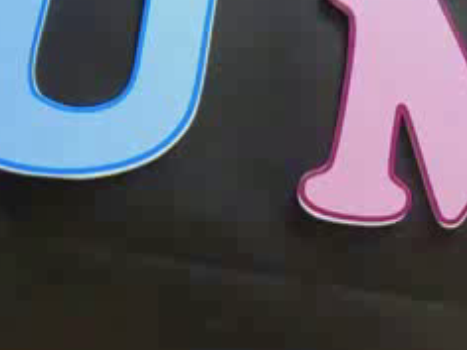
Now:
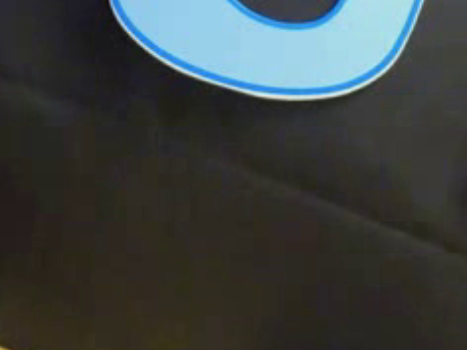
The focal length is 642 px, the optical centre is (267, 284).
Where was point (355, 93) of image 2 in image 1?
[164, 155]
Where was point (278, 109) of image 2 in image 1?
[101, 185]
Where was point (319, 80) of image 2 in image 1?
[129, 151]
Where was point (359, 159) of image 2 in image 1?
[185, 213]
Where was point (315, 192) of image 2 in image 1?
[153, 250]
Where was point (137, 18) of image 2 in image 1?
out of view
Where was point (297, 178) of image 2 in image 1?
[134, 241]
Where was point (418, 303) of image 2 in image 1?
[275, 330]
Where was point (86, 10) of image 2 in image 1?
out of view
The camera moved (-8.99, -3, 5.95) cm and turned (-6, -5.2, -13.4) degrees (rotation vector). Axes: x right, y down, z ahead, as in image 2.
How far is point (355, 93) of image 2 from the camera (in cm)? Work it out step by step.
Same point in image 1: (164, 155)
Lens distortion: too large to triangulate
Estimated depth ≈ 62.1 cm
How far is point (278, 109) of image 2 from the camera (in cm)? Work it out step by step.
Same point in image 1: (101, 185)
Lens distortion: too large to triangulate
Estimated depth ≈ 62.5 cm
